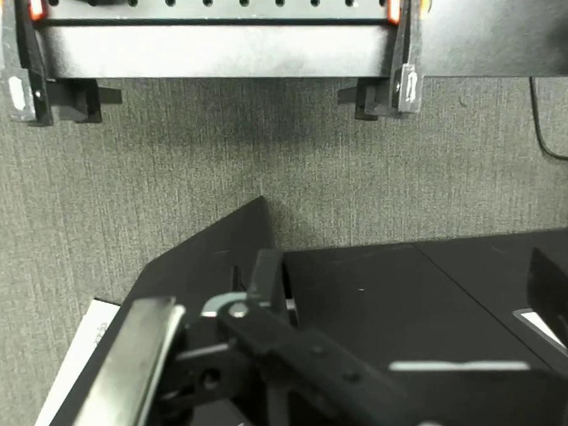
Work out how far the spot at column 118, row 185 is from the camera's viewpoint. 113.8 centimeters
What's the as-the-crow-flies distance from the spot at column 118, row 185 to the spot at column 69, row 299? 31.9 centimeters
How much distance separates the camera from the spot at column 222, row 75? 36.8 centimeters
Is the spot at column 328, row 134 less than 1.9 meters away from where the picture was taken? yep
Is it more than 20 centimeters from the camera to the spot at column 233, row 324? nope
